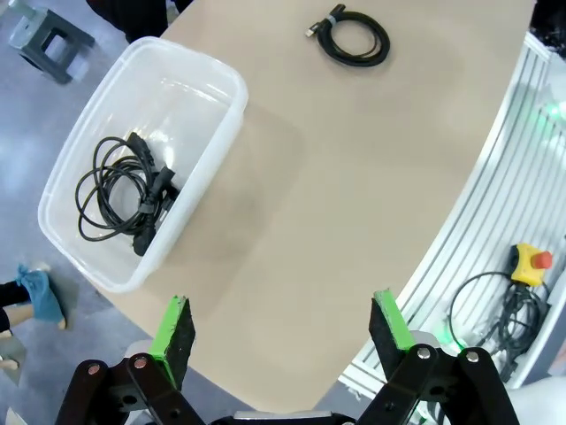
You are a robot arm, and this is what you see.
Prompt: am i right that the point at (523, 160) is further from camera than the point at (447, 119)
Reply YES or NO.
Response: YES.

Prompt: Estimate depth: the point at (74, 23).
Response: 151.4 cm.

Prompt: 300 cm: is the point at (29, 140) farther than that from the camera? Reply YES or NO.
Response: NO.

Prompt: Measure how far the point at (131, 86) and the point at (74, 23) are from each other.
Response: 190.7 cm.

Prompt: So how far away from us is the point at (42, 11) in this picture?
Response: 105.3 cm.

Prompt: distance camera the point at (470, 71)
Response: 47.3 cm.

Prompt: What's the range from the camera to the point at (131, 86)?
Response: 43.4 cm.

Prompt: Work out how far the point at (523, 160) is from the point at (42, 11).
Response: 209.7 cm.

